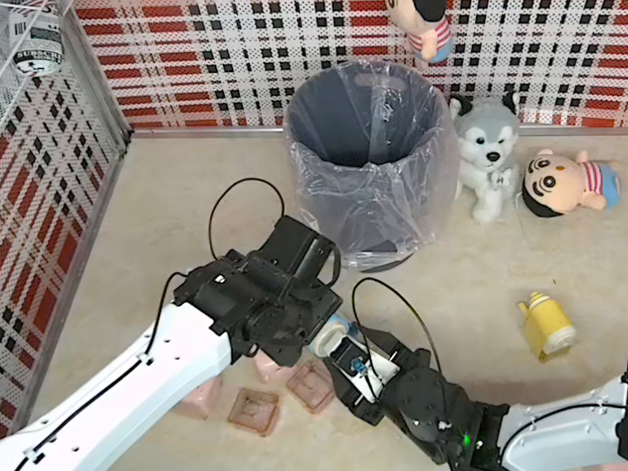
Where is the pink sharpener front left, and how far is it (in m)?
(200, 402), 0.824 m
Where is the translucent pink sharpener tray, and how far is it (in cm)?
(256, 412), 87.9 cm
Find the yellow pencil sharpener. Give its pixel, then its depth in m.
(550, 329), 0.882 m
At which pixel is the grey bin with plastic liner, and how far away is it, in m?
(372, 147), 0.990 m
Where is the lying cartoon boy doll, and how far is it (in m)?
(555, 185), 1.042 m
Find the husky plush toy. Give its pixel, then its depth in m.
(488, 129), 0.970 m
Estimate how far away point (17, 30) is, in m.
0.79
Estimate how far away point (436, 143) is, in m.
0.83
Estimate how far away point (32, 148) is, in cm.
98.6
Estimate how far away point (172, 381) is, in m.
0.49
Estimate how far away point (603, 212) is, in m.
1.07
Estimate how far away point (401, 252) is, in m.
0.94
